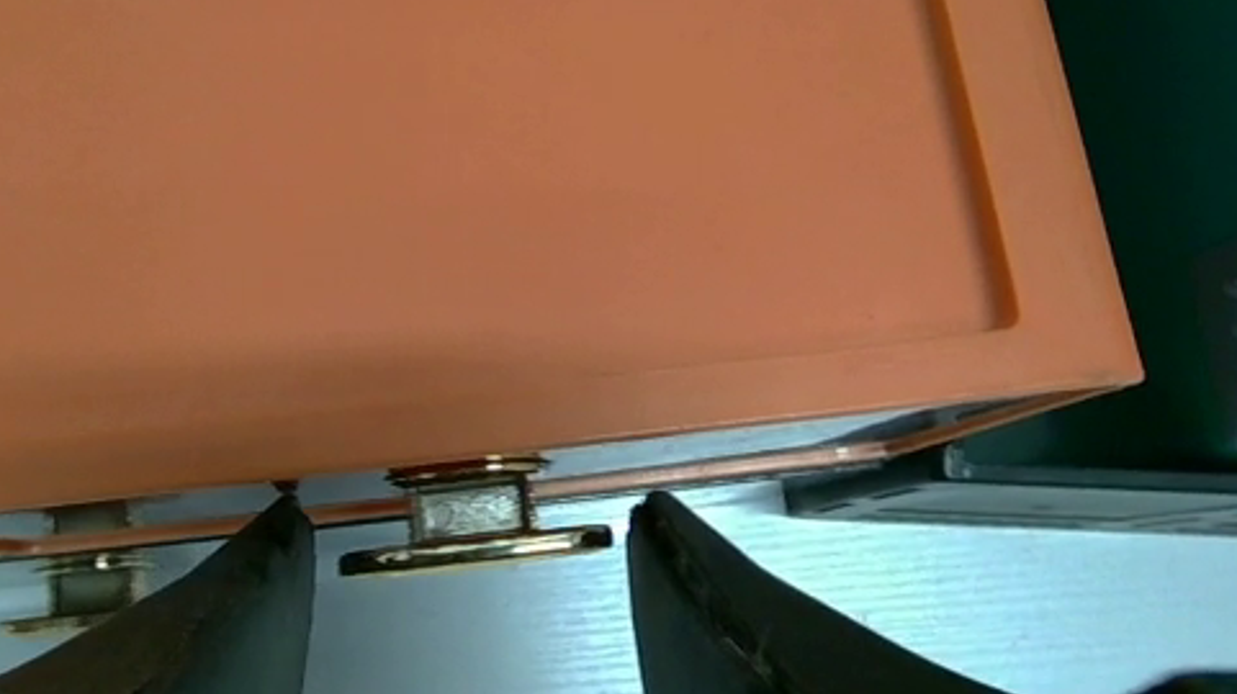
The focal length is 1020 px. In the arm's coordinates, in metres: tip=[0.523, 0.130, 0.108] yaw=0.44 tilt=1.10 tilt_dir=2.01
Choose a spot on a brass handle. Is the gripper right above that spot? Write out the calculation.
Brass handle: pixel (474, 512)
Going straight down, the gripper lands at: (467, 515)
Offset right in the picture ≈ 0.001 m
Offset up in the picture ≈ -0.002 m
Picture right, in the arm's axes = (cos(yaw), sin(yaw)) = (cos(0.44), sin(0.44)) = (0.905, 0.426)
Picture up, in the arm's axes = (-sin(yaw), cos(yaw)) = (-0.426, 0.905)
Move = offset right × picture right + offset up × picture up = 0.001 × (0.905, 0.426) + (-0.002) × (-0.426, 0.905) = (0.002, -0.001) m
Goal = tip + move = (0.523, 0.130) + (0.002, -0.001) = (0.525, 0.129) m
Distance to move = √(0.002² + (-0.001)²) = 0.002 m
Lined up (within 0.02 m)? 0.002 < 0.02, so yes
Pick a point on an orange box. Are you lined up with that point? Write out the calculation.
Orange box: pixel (417, 93)
Going straight down, the gripper lands at: (467, 515)
Offset right in the picture ≈ -0.006 m
Offset up in the picture ≈ 0.048 m
Picture right, in the arm's axes = (cos(yaw), sin(yaw)) = (cos(0.44), sin(0.44)) = (0.905, 0.426)
Picture up, in the arm's axes = (-sin(yaw), cos(yaw)) = (-0.426, 0.905)
Move = offset right × picture right + offset up × picture up = -0.006 × (0.905, 0.426) + 0.048 × (-0.426, 0.905) = (-0.026, 0.041) m
Goal = tip + move = (0.523, 0.130) + (-0.026, 0.041) = (0.497, 0.171) m
Distance to move = √((-0.026)² + 0.041²) = 0.049 m
Lined up (within 0.02 m)? 0.049 ≥ 0.02, so no
